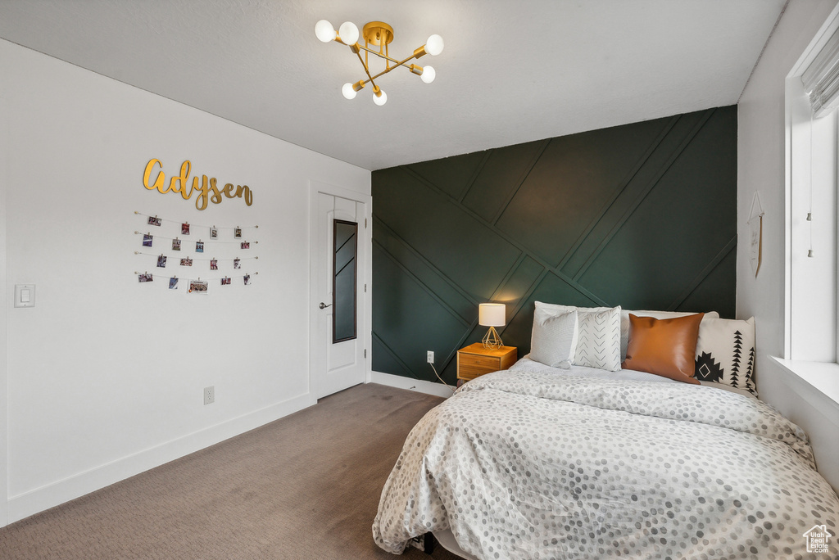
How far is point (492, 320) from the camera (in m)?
3.340
